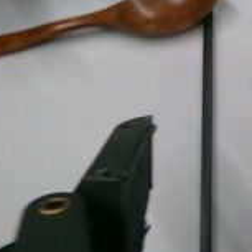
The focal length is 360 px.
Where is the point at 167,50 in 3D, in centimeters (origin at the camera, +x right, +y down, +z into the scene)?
(2.5, -4.5, 21.1)

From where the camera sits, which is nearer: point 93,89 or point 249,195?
point 249,195

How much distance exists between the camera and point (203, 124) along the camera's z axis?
0.178 metres

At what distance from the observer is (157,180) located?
0.172 meters

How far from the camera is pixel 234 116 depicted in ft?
0.578

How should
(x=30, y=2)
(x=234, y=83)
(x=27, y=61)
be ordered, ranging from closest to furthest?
(x=234, y=83) → (x=27, y=61) → (x=30, y=2)

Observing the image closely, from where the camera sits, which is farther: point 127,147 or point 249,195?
point 249,195

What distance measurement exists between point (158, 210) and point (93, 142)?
0.052 metres

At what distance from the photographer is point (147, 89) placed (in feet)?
0.658

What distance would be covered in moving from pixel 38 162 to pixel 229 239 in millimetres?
105

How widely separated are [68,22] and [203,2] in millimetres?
84

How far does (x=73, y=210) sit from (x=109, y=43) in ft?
0.554

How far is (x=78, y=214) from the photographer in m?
0.071

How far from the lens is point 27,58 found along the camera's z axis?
240mm

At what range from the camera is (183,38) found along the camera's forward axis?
21.2cm

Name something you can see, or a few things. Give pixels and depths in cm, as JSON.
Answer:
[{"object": "chopstick", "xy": [208, 167], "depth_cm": 16.6}]

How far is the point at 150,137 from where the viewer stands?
0.332ft

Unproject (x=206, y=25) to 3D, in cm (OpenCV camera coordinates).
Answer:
(4.9, -6.1, 20.9)
